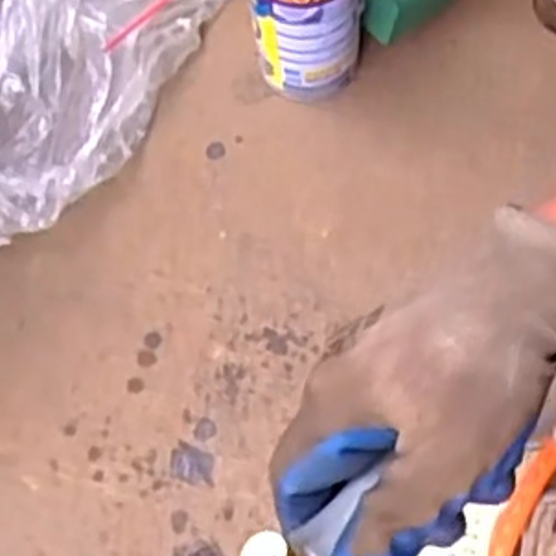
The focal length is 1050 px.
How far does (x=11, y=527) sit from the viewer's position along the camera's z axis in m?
0.624

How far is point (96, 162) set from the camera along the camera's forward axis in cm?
64.5

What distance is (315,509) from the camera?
0.398 metres

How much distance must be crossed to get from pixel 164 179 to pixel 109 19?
0.105 metres

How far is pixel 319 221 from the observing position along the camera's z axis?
65.8 cm

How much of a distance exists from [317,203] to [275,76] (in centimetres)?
8.4

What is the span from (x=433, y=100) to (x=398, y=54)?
1.51 inches

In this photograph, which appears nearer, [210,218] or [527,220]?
[527,220]

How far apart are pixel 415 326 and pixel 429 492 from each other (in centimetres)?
5.6

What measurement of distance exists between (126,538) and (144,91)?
26.7 centimetres

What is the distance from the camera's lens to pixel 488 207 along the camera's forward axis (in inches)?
25.82

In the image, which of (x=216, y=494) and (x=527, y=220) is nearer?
(x=527, y=220)

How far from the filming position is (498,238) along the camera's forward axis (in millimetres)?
376

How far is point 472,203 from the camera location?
25.82 inches

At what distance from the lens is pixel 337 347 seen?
385 mm

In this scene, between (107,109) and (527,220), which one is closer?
(527,220)

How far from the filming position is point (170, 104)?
68.1 centimetres

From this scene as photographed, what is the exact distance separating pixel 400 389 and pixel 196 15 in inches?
15.94

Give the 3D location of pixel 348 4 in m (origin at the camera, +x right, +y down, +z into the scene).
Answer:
(0.039, -0.152, 0.569)

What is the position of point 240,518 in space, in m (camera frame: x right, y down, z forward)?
(-0.020, 0.134, 0.616)

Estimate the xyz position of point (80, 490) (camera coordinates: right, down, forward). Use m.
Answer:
(-0.110, 0.118, 0.627)
